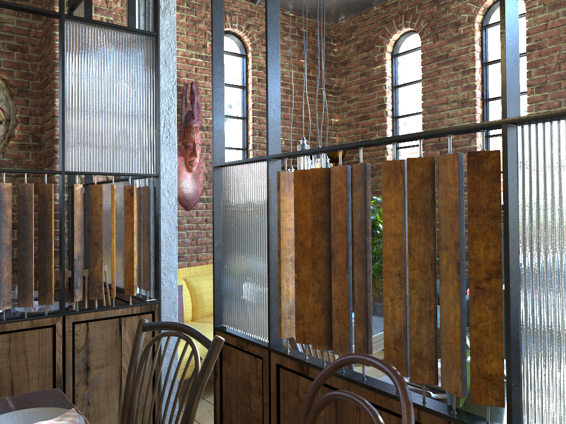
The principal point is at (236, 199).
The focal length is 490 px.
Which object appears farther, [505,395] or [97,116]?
[97,116]

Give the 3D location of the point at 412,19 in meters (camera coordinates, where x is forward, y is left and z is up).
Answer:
(4.60, -1.66, 1.71)

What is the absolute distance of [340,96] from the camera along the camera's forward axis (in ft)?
17.7

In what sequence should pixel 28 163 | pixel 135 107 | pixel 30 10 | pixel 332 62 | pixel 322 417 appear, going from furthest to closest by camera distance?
1. pixel 332 62
2. pixel 28 163
3. pixel 135 107
4. pixel 30 10
5. pixel 322 417

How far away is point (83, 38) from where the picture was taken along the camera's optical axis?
6.93 feet

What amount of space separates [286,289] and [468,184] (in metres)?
0.65

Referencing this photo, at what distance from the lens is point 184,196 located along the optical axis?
4.30m

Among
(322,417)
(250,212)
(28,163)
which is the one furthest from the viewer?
(28,163)

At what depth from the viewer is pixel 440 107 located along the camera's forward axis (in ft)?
14.3

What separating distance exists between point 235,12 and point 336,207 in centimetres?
387

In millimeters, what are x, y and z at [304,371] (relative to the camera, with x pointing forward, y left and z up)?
(1377, -192, -488)

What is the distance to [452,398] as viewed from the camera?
1106 millimetres

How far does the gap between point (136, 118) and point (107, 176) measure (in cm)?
146

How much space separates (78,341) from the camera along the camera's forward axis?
2.06 metres

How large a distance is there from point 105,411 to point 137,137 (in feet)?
4.01

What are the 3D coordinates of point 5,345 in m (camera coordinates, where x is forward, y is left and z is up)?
(1.91, 0.91, -0.57)

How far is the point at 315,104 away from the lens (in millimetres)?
5261

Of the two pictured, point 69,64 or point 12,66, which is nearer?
point 69,64

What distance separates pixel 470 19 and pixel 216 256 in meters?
3.55

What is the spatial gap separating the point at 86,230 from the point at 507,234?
264 cm

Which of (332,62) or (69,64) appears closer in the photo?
(69,64)

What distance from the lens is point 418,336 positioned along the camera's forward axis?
1.08m

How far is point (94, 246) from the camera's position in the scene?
2123 millimetres
